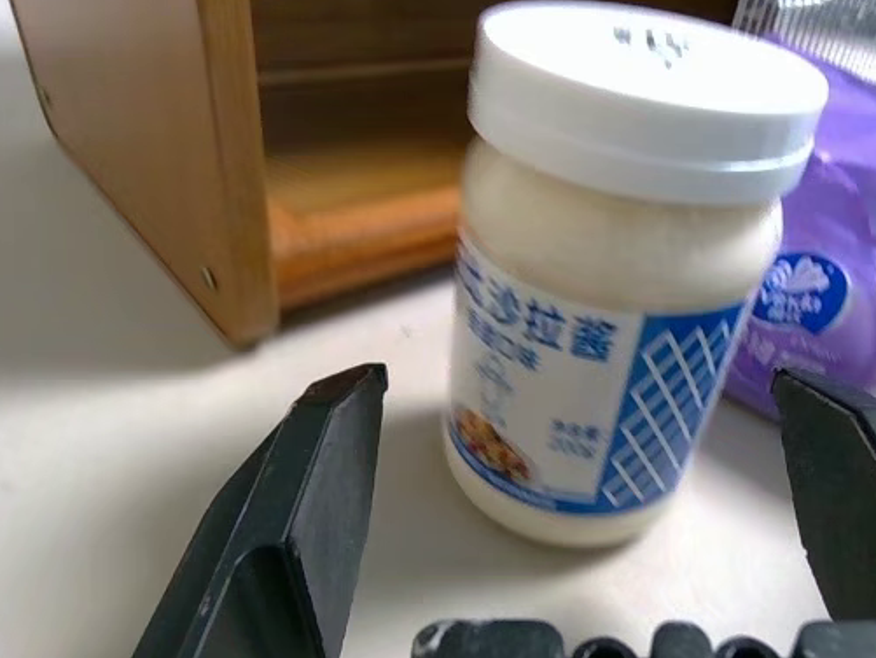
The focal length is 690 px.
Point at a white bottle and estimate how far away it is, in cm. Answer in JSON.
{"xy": [642, 146], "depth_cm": 10.1}
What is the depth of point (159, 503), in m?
0.147
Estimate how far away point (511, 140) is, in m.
0.108
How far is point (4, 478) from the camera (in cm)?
14.6
